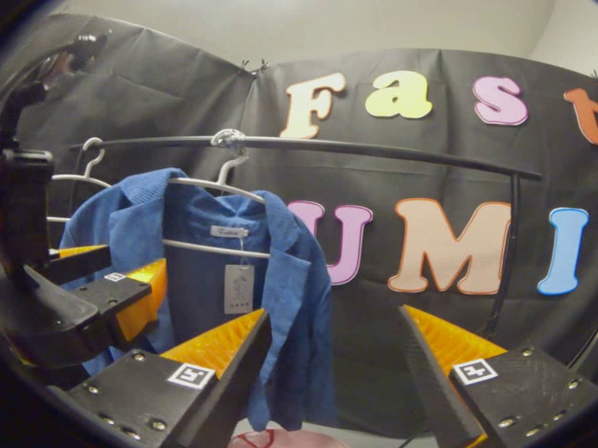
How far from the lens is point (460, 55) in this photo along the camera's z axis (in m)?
0.582

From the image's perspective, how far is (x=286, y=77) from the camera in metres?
0.992

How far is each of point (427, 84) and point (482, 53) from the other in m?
0.342

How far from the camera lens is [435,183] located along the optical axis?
0.627m

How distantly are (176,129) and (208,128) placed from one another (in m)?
0.159

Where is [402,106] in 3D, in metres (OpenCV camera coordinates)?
(0.344, -0.457, 0.702)

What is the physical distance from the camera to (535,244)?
468mm

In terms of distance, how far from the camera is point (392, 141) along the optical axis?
713 millimetres

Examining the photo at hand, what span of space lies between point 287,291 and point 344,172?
56.9 cm

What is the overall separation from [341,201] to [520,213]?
1.882ft

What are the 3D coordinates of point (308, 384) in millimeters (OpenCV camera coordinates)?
(5, 371, 401)

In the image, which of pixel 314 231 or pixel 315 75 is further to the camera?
pixel 315 75

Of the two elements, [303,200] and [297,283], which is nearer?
[297,283]

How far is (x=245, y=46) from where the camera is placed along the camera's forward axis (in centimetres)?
104.2

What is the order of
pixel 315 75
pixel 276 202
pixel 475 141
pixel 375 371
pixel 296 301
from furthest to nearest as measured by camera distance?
pixel 315 75 → pixel 375 371 → pixel 475 141 → pixel 276 202 → pixel 296 301

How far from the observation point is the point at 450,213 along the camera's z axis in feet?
1.968

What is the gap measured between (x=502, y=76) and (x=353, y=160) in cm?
70.8

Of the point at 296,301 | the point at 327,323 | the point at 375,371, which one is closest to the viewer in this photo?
the point at 296,301

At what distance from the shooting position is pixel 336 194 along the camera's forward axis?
2.567 ft

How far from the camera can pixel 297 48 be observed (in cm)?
101.3

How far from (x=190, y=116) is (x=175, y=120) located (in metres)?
0.073

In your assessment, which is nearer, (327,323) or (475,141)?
(327,323)

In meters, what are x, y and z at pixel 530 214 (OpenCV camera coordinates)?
(0.665, -0.017, 0.482)
